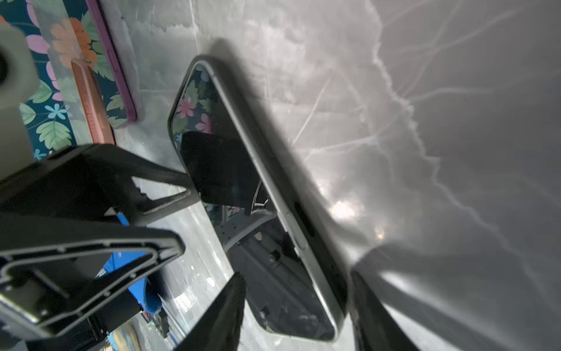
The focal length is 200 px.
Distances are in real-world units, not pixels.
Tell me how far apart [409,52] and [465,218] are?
5.3 centimetres

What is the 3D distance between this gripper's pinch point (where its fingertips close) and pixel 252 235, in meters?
0.04

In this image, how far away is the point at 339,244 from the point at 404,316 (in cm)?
3.8

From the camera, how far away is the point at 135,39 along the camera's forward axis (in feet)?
0.52

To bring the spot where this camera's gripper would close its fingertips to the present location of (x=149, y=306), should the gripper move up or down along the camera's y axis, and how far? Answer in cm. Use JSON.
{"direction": "down", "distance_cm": 14.7}

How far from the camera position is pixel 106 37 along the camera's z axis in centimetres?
17.9

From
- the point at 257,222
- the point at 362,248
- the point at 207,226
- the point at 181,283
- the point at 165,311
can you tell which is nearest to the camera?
the point at 362,248

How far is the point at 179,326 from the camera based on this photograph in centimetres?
32.7

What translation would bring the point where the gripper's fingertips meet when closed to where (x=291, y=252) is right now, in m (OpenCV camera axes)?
(0.001, -0.011, 0.005)

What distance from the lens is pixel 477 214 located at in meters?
0.06

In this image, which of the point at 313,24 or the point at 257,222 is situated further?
the point at 257,222

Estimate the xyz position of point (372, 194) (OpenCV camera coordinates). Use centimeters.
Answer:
(3.2, 0.9, 7.9)

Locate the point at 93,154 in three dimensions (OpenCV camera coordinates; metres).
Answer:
(-0.136, -0.010, 0.134)

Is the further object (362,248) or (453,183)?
(362,248)

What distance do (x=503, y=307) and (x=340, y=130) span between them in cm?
7.8

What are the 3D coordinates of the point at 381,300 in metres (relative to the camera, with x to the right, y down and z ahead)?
(0.041, 0.056, 0.090)

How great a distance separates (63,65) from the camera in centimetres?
31.9

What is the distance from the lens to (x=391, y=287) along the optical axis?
0.09 meters

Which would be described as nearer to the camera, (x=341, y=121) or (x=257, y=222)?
(x=341, y=121)

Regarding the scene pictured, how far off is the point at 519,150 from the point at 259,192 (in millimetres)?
96

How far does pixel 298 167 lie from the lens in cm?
9.7

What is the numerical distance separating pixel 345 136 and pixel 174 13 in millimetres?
130

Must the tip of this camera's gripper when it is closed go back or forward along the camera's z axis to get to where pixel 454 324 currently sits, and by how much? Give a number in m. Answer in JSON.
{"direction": "back", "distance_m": 0.020}

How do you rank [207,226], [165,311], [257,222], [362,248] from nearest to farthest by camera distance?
[362,248]
[257,222]
[207,226]
[165,311]

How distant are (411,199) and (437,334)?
0.06 m

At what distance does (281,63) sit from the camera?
88 mm

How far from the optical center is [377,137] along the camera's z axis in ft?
0.24
